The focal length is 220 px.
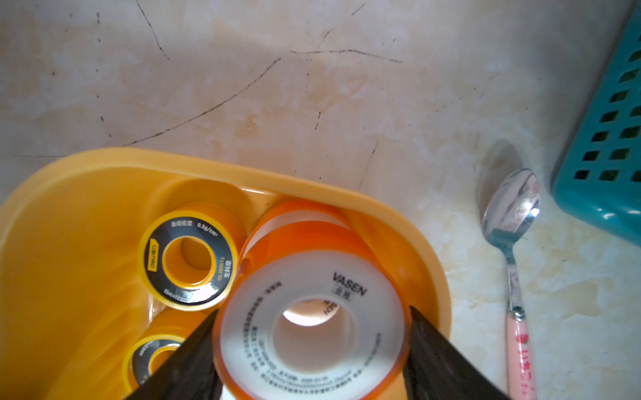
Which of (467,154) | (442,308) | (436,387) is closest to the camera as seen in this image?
(436,387)

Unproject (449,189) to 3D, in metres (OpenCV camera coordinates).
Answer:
(0.090, -0.003, 0.148)

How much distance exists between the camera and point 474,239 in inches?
6.06

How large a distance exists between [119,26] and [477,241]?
0.254 meters

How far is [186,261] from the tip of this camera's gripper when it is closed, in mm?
87

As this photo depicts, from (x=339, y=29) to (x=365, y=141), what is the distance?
63 mm

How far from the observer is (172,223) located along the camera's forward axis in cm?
12.2

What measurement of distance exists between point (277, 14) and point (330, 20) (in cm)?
3.1

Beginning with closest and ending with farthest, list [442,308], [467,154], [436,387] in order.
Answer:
[436,387] < [442,308] < [467,154]

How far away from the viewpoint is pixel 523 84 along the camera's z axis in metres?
0.141

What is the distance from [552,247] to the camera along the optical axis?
6.23 inches

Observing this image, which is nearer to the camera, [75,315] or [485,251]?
[75,315]

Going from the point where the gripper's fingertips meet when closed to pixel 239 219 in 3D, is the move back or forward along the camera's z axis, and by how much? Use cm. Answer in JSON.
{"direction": "forward", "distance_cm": 4.5}

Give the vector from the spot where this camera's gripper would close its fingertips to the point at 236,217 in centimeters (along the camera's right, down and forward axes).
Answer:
(-4.9, -3.7, 4.4)

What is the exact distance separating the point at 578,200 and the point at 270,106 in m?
0.188

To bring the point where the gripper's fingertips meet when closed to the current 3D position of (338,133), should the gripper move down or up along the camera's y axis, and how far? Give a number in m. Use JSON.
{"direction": "up", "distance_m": 0.086}

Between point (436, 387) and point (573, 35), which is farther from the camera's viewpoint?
point (573, 35)

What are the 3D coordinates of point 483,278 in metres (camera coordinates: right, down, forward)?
(0.121, 0.056, 0.159)

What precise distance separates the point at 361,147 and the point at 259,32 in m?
0.087

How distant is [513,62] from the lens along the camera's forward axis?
5.47 inches

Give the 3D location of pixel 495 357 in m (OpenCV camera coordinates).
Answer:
(0.137, 0.115, 0.169)

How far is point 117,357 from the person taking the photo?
13.7 centimetres

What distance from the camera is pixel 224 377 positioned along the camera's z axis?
0.251ft

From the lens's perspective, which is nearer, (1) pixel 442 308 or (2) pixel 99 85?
(1) pixel 442 308

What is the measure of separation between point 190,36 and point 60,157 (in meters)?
0.104

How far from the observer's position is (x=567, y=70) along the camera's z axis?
0.141 meters

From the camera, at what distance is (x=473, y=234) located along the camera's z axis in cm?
15.3
